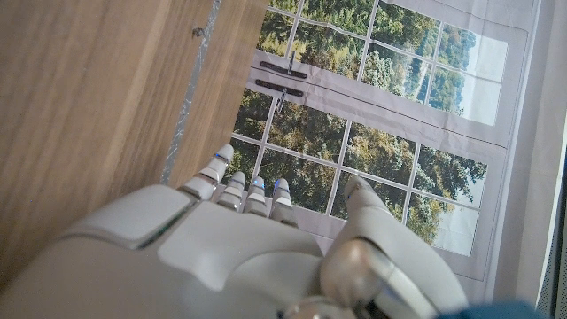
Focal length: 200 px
From where the picture was taken, point column 116, row 125 is about 0.14 meters away.
Of point column 404, row 208 and point column 72, row 114, nearest the camera position is point column 72, row 114.
As far as I can tell, point column 166, row 35 is 0.16 meters from the camera.
Measured from the camera, point column 100, row 183 is 0.14 meters away.
